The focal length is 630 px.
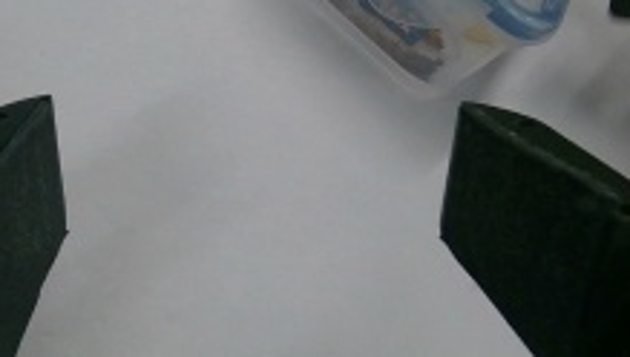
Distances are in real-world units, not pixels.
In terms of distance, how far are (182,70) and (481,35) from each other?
98 mm

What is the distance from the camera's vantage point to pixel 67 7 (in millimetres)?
174

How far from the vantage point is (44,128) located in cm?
9.2

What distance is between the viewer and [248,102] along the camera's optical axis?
7.73 inches

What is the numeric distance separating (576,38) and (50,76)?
27.9 cm

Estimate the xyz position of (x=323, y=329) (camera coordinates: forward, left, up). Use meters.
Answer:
(0.173, -0.002, -0.041)

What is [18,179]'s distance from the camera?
3.25 inches

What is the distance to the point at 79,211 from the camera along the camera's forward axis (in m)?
0.148

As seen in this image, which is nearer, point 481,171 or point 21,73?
point 481,171

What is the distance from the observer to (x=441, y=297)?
0.204m

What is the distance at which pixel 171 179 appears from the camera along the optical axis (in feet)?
0.548

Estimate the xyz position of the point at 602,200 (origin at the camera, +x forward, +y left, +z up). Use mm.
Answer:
(82, -34, -3)

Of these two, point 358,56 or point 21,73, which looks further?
point 358,56

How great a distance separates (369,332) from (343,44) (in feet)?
0.356

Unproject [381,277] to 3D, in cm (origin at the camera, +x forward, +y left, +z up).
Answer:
(19.3, -1.9, -3.0)

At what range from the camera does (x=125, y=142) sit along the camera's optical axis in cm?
16.4

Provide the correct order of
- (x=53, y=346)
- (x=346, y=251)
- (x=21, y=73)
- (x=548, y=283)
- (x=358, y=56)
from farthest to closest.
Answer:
(x=358, y=56) > (x=346, y=251) > (x=21, y=73) > (x=53, y=346) > (x=548, y=283)

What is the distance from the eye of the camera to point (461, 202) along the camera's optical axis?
111 mm

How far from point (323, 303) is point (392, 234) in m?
0.039

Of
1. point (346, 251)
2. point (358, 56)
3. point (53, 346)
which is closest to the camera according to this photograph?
point (53, 346)

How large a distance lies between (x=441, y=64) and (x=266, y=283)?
10.9 centimetres

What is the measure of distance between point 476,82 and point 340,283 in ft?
0.420

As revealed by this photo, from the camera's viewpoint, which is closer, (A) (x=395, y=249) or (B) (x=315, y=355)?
(B) (x=315, y=355)
